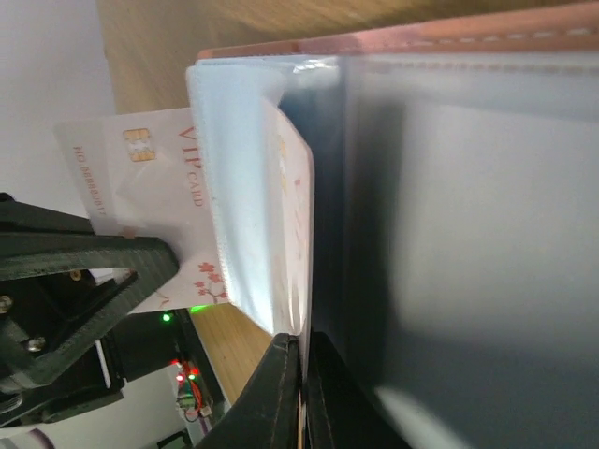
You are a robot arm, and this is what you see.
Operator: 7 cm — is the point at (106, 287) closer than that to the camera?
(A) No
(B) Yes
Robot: (A)
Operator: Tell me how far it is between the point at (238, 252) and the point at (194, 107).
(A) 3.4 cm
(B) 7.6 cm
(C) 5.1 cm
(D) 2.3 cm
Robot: (C)
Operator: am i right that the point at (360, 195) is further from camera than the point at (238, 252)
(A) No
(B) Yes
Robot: (A)
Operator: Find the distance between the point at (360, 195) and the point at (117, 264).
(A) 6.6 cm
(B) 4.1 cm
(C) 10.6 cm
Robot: (C)
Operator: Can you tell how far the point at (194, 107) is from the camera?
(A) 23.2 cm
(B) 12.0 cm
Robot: (B)
